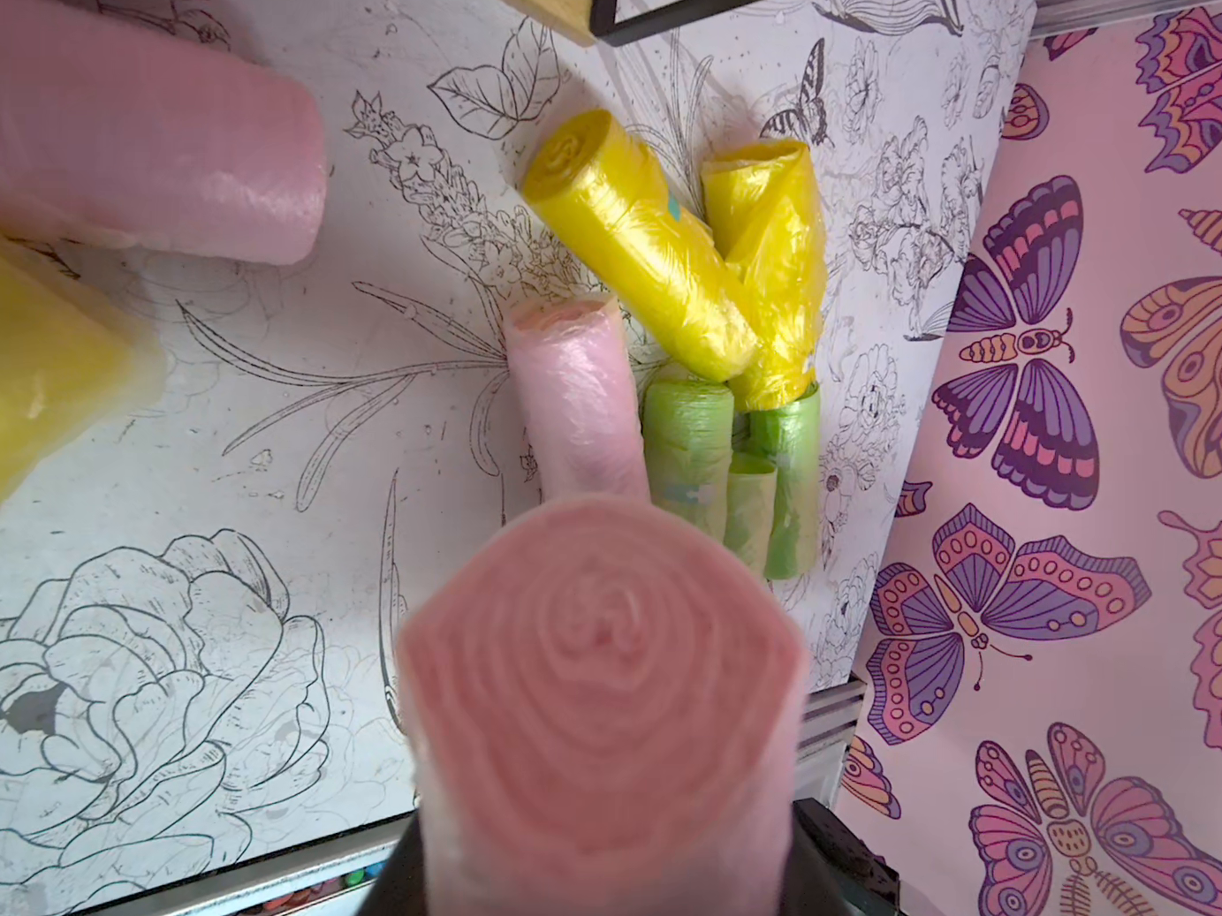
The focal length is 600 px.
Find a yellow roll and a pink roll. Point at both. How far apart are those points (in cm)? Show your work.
Yellow roll: pixel (594, 186), depth ≈ 23.6 cm
Pink roll: pixel (99, 131), depth ≈ 13.6 cm
Gap in the image plane ≈ 11.5 cm
Depth gap = 23.6 - 13.6 = 10.0 cm
Straight-line distance = sqrt(gap in the image plane^2 + depth gap^2) = sqrt(11.5^2 + 10.0^2) = 15.2 cm
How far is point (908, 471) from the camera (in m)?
0.71
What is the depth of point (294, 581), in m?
0.23
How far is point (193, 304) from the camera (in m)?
0.19
